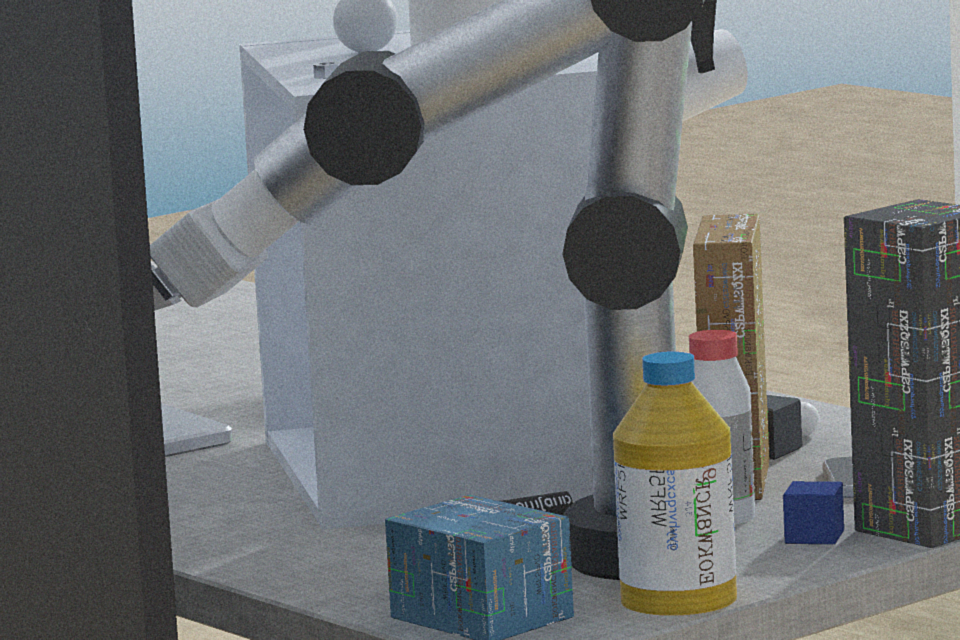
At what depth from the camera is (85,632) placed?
214.2 centimetres

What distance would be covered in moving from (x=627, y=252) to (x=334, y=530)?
1.021 ft

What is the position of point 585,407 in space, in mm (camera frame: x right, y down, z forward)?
(67, 56, 2617)

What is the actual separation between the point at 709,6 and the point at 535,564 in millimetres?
856

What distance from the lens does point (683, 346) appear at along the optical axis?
6481mm

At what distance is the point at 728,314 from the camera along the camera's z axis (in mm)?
2589

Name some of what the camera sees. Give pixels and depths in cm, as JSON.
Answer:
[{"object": "block", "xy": [813, 512], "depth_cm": 249.8}, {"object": "box", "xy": [479, 568], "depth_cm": 232.8}]

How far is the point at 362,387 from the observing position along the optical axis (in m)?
2.585

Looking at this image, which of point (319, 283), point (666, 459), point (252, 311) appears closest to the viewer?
point (666, 459)

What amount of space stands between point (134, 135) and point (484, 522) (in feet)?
1.352

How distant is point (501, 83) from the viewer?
2406mm

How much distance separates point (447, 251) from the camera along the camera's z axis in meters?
2.579

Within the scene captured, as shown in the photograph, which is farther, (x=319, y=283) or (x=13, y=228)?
(x=319, y=283)

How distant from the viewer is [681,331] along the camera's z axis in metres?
6.589

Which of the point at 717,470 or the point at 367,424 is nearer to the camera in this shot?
the point at 717,470

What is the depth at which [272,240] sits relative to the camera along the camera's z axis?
8.057ft

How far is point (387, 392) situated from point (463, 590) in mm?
275

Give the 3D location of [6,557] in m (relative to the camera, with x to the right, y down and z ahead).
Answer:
(-0.253, 0.127, 2.191)
